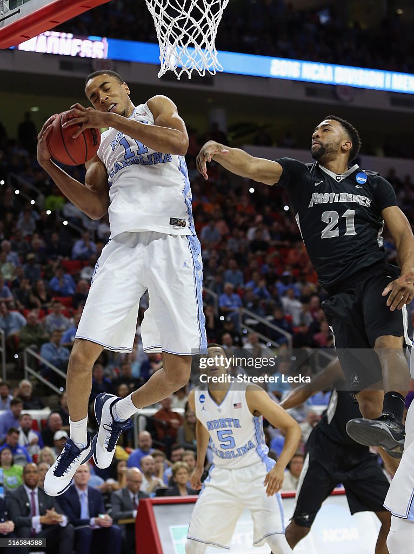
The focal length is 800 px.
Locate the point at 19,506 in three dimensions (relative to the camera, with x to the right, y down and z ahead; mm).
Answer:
(-1819, 2228, 7770)

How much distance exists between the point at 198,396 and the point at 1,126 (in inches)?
442

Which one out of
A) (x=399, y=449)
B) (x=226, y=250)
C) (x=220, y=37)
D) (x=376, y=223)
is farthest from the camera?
(x=220, y=37)

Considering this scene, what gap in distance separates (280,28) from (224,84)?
3.00m

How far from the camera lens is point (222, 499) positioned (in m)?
6.24

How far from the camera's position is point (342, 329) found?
4.82 metres

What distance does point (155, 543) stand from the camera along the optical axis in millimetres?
7258

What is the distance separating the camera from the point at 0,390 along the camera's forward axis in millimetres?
9508

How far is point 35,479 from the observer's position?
7926 millimetres

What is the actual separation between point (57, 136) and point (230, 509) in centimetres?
334

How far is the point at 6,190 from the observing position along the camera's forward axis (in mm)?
14180

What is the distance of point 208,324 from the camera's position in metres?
12.3

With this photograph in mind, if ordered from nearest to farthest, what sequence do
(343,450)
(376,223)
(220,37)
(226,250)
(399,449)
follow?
(399,449), (376,223), (343,450), (226,250), (220,37)

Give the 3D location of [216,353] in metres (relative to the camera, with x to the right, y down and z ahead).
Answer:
(0.08, 0.61, 6.39)

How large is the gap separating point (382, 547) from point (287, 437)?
1064 mm

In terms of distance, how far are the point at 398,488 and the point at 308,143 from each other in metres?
19.2

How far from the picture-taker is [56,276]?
1223cm

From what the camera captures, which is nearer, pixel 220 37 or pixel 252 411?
pixel 252 411

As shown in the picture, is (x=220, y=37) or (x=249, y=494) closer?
(x=249, y=494)

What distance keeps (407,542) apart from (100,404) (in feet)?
6.64

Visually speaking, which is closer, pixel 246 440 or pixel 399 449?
pixel 399 449

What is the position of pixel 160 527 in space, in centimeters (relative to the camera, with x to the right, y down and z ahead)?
(-42, 229, 732)

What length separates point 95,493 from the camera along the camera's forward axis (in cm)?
812
